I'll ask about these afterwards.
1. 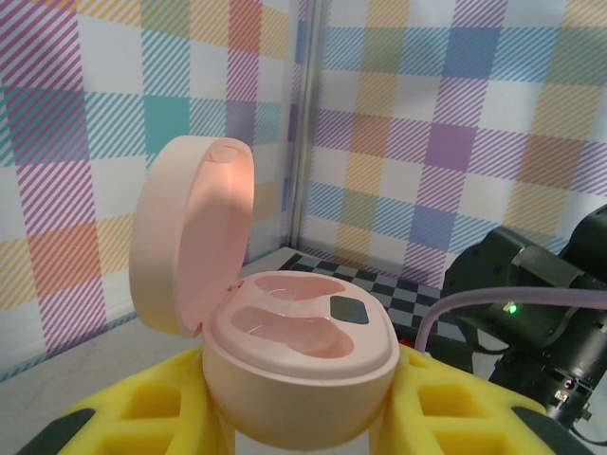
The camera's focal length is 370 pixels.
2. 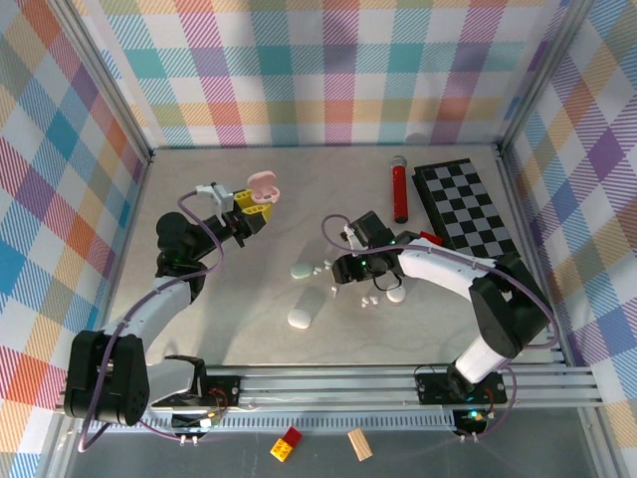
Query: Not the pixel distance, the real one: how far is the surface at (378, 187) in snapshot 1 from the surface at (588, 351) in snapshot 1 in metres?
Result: Roughly 0.636 m.
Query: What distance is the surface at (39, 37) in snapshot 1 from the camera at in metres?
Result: Looks like 0.423 m.
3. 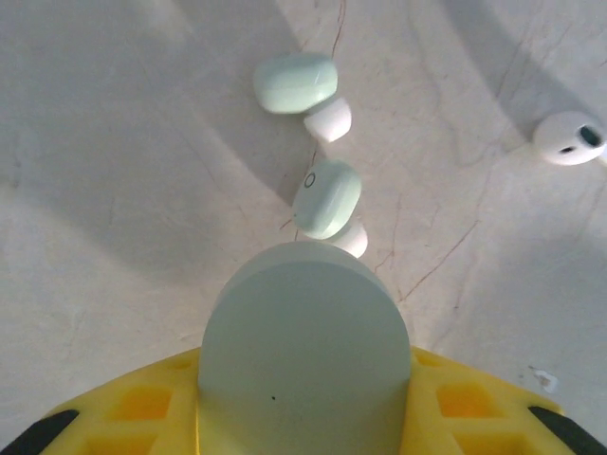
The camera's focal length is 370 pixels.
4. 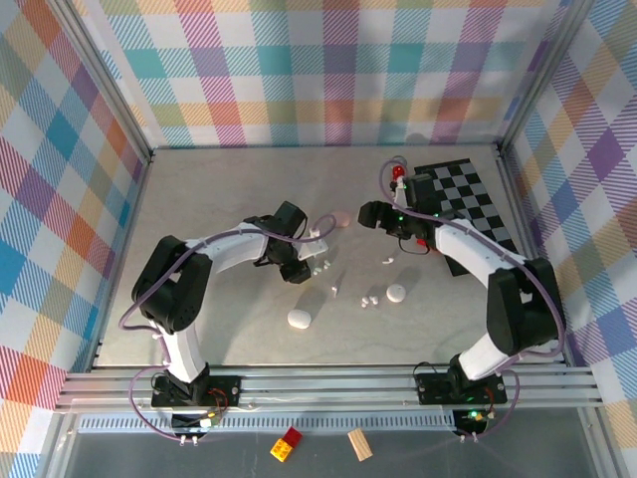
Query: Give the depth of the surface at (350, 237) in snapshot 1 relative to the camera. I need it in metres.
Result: Looks like 0.928 m.
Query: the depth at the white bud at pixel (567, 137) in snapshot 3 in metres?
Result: Looks like 0.095 m.
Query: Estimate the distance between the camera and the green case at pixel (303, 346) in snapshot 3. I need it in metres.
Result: Close to 0.066 m.
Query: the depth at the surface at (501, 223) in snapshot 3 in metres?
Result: Maybe 0.109 m.
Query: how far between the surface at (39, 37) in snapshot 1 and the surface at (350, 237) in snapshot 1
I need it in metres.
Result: The distance is about 0.704 m.
